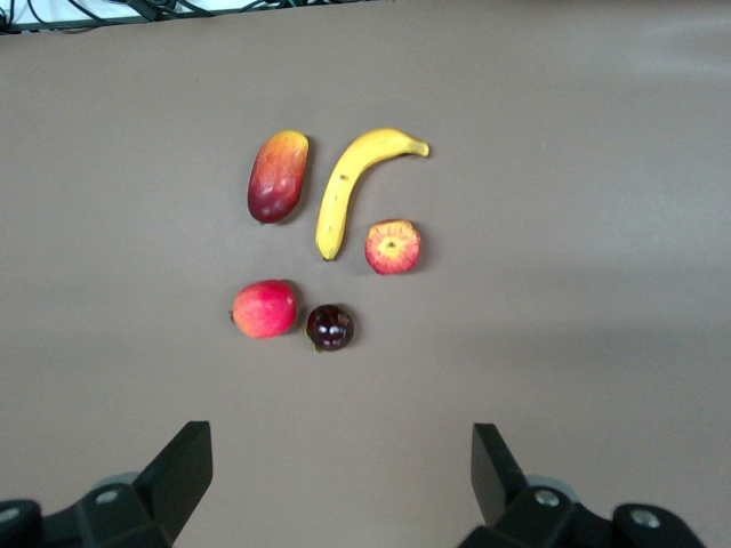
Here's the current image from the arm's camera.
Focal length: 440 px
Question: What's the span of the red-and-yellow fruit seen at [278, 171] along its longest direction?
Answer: I make the red-and-yellow fruit seen at [278, 171] about 4.5 inches.

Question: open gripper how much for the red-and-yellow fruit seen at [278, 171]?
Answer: Around 2.5 inches across.

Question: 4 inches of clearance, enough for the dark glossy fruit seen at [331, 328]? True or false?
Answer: True.

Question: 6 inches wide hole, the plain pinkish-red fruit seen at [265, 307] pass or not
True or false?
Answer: True.

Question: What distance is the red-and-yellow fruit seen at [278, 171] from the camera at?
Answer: It's 21.2 inches away.

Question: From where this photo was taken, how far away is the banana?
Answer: Estimated at 21.3 inches.

